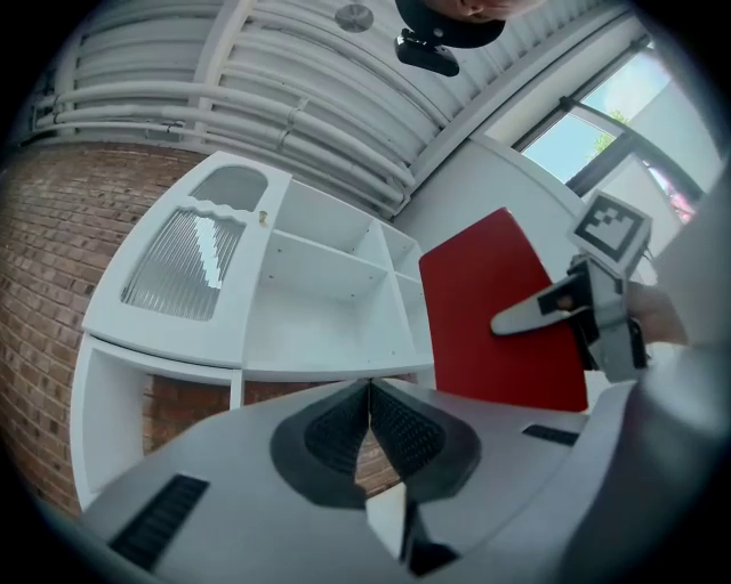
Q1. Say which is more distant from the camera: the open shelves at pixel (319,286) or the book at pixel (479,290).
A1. open shelves

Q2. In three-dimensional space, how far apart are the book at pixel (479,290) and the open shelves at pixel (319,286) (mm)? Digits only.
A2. 475

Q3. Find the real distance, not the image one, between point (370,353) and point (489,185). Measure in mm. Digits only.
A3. 1148

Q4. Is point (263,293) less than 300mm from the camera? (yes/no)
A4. No.

